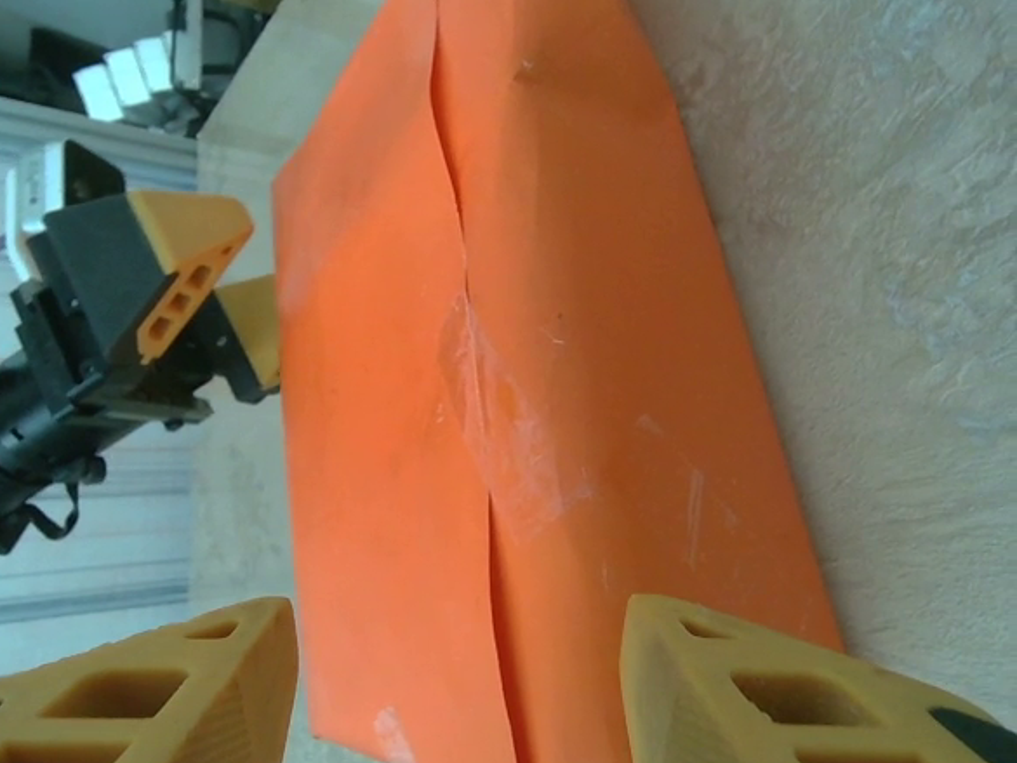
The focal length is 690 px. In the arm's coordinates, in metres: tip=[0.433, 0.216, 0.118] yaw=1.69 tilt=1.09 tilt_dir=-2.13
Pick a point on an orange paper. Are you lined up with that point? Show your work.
Orange paper: at (548, 369)
Going straight down, the gripper lands at: (855, 568)
Offset right in the image: about -0.027 m
Offset up in the image: about 0.043 m
Image right, in the arm's axes = (cos(yaw), sin(yaw)) = (cos(1.69), sin(1.69)) = (-0.119, 0.993)
Image up, in the arm's axes = (-sin(yaw), cos(yaw)) = (-0.993, -0.119)
Move = offset right * image right + offset up * image up = -0.027 * (-0.119, 0.993) + 0.043 * (-0.993, -0.119) = (-0.039, -0.032) m
Target = tip + move = (0.433, 0.216) + (-0.039, -0.032) = (0.394, 0.184) m
Length of the move = sqrt((-0.039)^2 + (-0.032)^2) = 0.050 m
Lined up (within 0.02 m)? 0.050 >= 0.02, so no
